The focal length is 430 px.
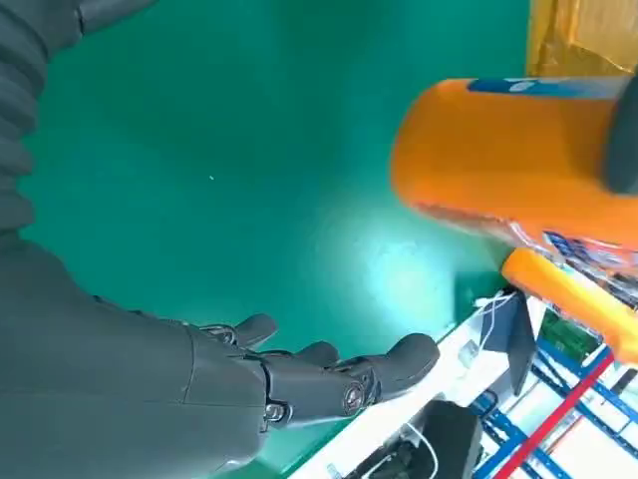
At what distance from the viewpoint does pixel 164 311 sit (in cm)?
34.8

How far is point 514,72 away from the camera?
0.43 m

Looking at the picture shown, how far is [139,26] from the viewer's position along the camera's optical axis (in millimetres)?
225

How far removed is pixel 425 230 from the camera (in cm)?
50.4

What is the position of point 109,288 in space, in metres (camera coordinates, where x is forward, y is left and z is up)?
(0.307, 0.149, -0.035)

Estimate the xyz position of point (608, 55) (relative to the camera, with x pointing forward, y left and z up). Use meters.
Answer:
(0.390, -0.267, 0.170)

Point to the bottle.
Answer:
(541, 170)

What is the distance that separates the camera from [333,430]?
715 mm

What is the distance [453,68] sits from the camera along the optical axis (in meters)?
0.38

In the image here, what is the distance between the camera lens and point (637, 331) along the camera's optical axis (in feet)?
1.84

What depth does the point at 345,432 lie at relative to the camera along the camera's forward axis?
73.1cm
